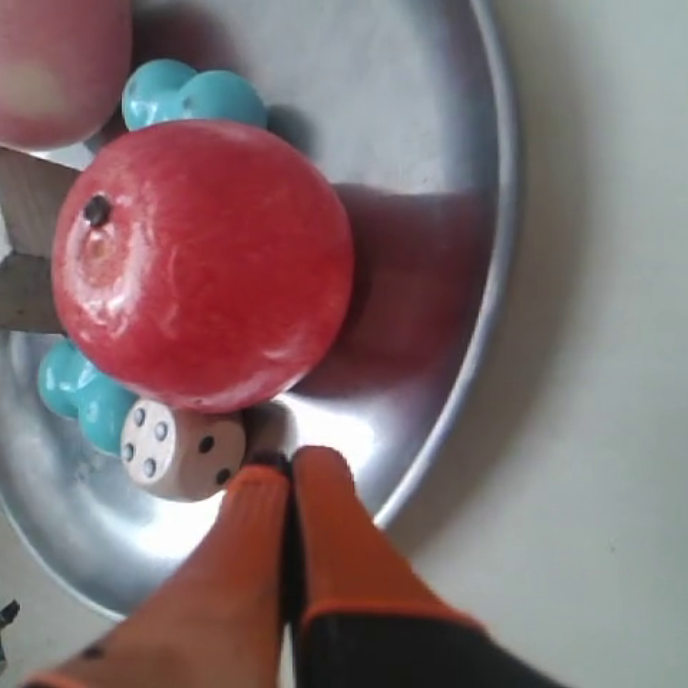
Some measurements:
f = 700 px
**Question:** Move the jaws to point at the plate seen at (390, 92): how far each way? [mm] No need to be exact.
**Answer:** right: 30 mm and up: 60 mm

**Question:** Measured only along the gripper's pointing direction, how far away from the fingertips is the plate seen at (390, 92)? [mm] No need to be exact.
**Answer:** 119 mm

